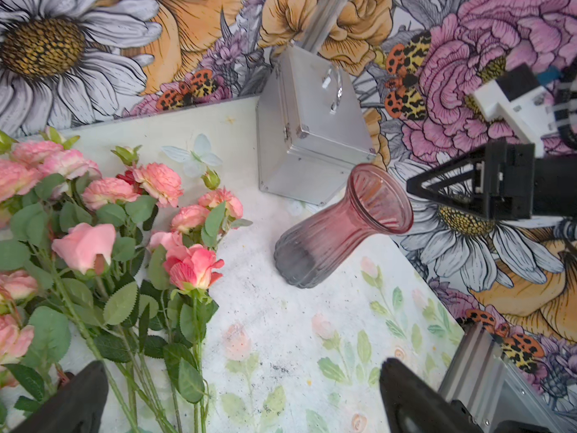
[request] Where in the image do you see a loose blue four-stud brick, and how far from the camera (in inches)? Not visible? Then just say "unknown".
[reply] unknown
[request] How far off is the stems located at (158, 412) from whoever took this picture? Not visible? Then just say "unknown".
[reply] about 11.3 inches
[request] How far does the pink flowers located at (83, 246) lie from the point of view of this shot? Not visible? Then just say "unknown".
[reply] about 10.8 inches
